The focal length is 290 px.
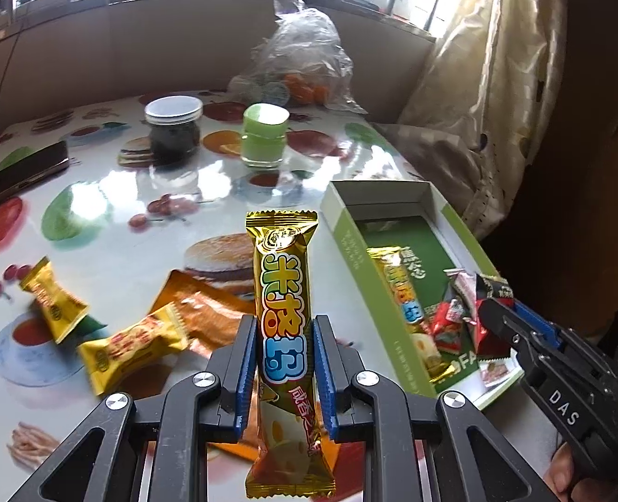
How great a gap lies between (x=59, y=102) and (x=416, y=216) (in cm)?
65.1

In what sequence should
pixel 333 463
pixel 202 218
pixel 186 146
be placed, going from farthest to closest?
pixel 186 146
pixel 202 218
pixel 333 463

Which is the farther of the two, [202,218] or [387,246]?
[387,246]

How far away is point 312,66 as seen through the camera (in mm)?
402

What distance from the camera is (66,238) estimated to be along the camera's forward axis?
20.1 centimetres

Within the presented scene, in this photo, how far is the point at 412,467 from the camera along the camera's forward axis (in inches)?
1.81

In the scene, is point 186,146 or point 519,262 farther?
point 519,262

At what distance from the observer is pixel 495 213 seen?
58.9 centimetres

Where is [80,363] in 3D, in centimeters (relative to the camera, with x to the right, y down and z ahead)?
(-16.0, 8.1, 14.5)

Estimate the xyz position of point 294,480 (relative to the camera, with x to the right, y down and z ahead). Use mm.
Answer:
(-3, 85, 83)

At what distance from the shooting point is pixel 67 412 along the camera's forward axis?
0.393 ft

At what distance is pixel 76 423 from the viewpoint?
0.388 feet

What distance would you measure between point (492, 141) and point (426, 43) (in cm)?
31.8

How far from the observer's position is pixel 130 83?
1.325ft

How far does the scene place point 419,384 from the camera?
0.179 m

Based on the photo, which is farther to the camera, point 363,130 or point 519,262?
point 519,262

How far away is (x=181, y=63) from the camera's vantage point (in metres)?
0.427

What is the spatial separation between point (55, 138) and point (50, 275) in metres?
0.302

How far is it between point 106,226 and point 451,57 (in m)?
0.806

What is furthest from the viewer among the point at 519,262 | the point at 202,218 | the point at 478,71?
the point at 519,262

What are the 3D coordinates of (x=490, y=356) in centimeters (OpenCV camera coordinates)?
(12.7, 7.2, 16.0)

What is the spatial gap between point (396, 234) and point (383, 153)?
0.181 m

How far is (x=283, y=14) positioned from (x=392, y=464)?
0.524m
